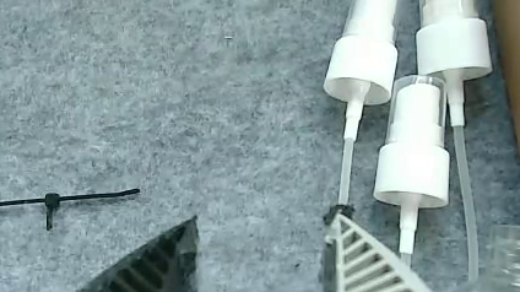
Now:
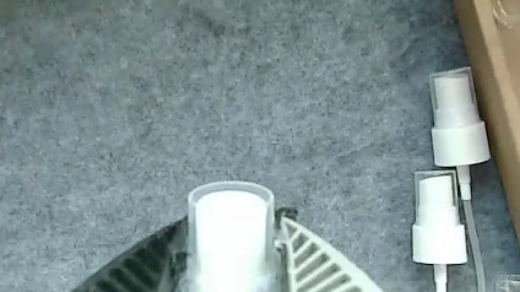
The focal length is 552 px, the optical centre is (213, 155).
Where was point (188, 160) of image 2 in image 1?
[116, 46]
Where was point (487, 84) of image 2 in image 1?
out of view
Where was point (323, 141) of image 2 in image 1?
[289, 44]
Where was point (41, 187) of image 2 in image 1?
out of view
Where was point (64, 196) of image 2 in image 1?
out of view
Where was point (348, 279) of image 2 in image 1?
on the gripper
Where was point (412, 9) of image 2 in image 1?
out of view
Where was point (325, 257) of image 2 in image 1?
on the gripper
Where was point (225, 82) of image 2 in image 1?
out of view
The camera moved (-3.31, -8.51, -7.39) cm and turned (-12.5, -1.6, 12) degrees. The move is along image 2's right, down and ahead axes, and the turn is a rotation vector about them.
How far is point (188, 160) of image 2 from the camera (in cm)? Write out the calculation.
In image 1: (116, 46)
Lens distortion: small
With the camera's turn undone = (116, 46) rotated by (12.5, 1.6, -12) degrees = (91, -62)
Parallax in y = -62 - 160 = -222 px
Pixels from centre = -62 - 155 = -217 px
Depth = (focal length * move down - pixels from centre * move ahead) / parallax = (552 * (-8.51) - (-217) * (-7.39)) / (-222) = (-4697.52 - 1603.63) / (-222) = -6301.15 / (-222) = 28.4 cm
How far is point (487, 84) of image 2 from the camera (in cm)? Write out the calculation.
In image 1: out of view, so can't triangulate
Estimated depth: about 23.1 cm
